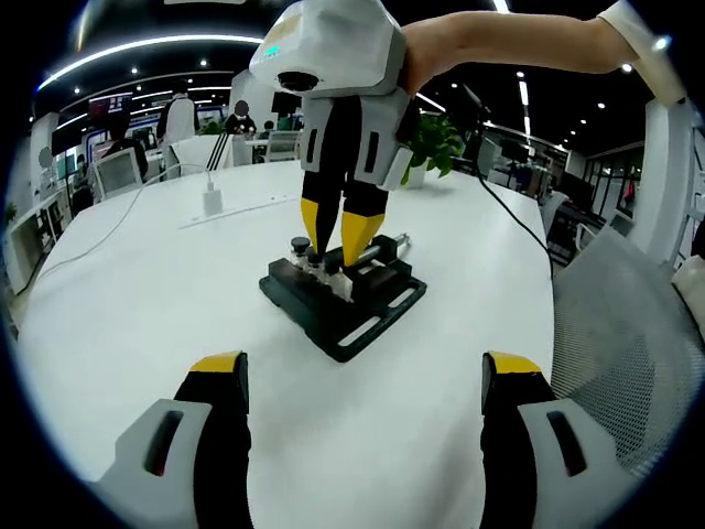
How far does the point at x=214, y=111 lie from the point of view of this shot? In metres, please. 4.079 metres
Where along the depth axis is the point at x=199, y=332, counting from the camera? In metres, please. 0.173 metres
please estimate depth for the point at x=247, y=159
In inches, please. 41.0 inches
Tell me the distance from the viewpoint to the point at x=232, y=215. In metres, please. 0.420 metres
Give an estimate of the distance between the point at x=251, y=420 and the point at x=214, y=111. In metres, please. 6.436 metres
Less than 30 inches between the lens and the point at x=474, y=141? No
